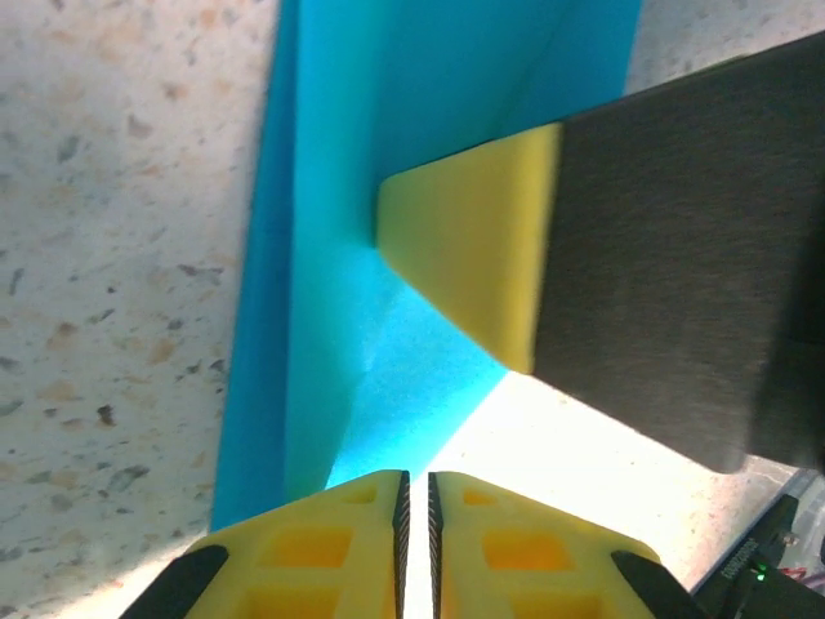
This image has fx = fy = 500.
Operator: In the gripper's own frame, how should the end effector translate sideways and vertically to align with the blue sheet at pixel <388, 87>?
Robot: 0.2 inches to the left, then 2.7 inches up.
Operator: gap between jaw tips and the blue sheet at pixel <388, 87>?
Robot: 2.9 inches.
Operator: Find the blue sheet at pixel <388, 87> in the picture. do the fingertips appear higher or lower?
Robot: Lower.
